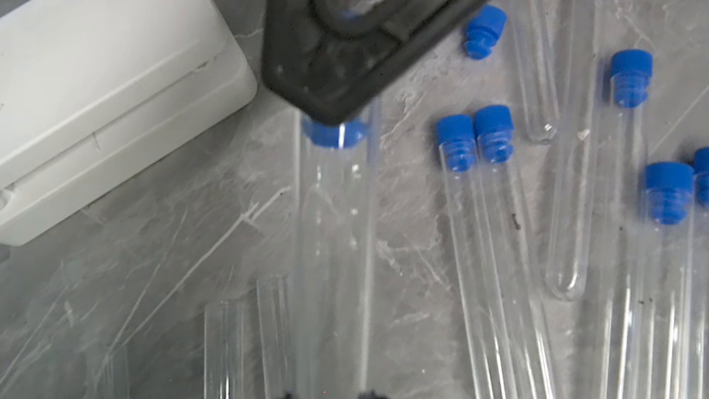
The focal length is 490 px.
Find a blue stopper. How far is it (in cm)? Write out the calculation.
Location: (493, 119)
Edges: (490, 106), (500, 163)
Span in pixels = √((500 - 490)² + (163 - 106)²) = 58 px
True span ≈ 2.3 cm
Depth = focal length · true span / span in pixels = 490 · 2.3 / 58 = 19.4 cm
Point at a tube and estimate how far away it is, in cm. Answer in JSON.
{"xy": [576, 147], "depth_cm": 20.8}
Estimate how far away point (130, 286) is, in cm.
21.7
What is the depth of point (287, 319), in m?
0.202
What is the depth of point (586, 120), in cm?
21.1
